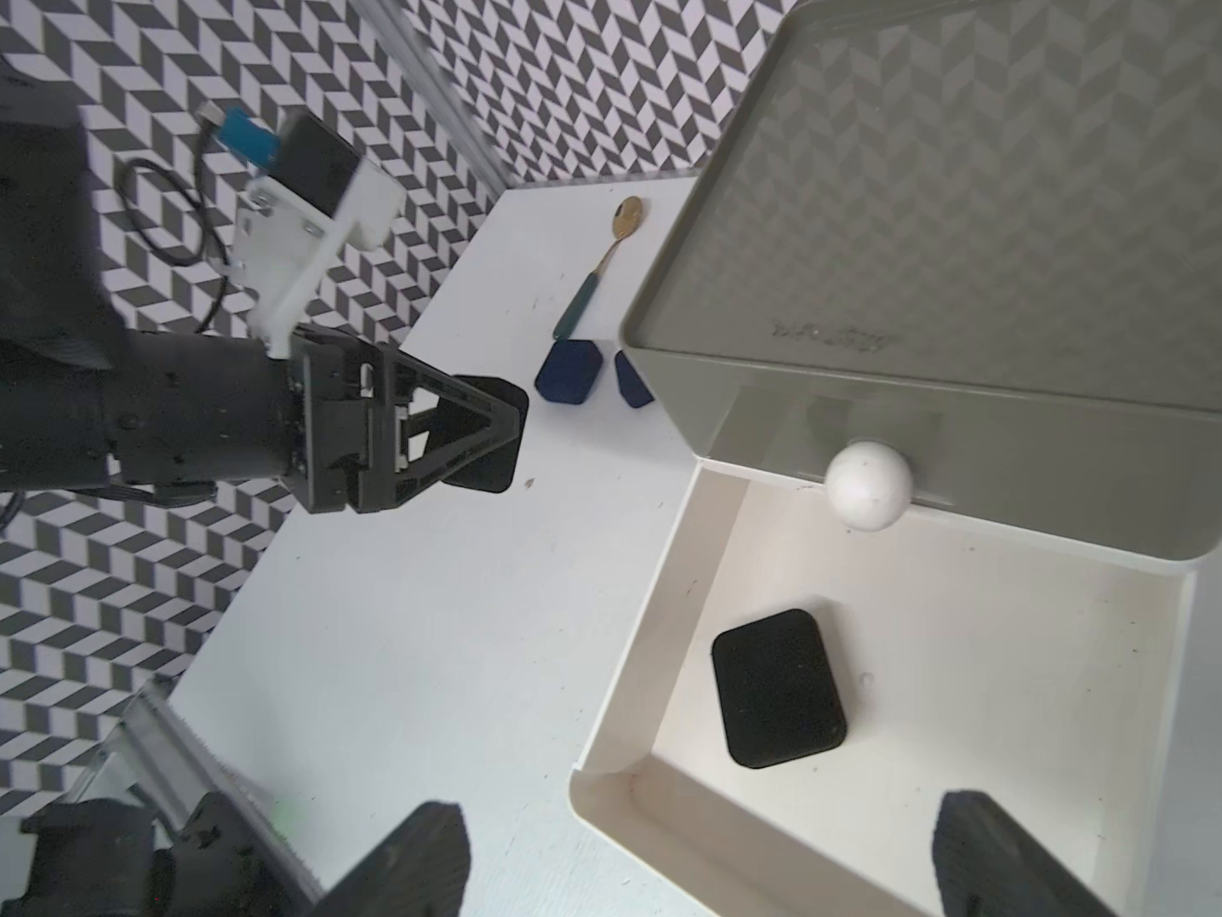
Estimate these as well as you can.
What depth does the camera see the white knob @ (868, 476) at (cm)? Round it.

18

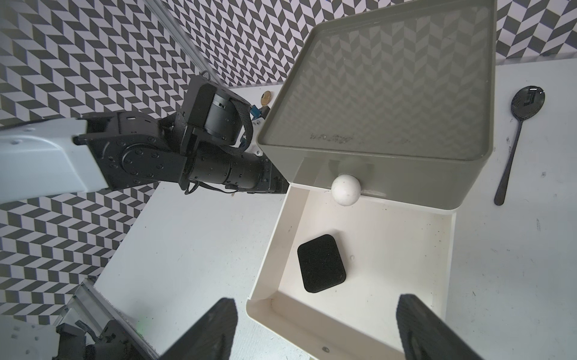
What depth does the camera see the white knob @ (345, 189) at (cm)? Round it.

18

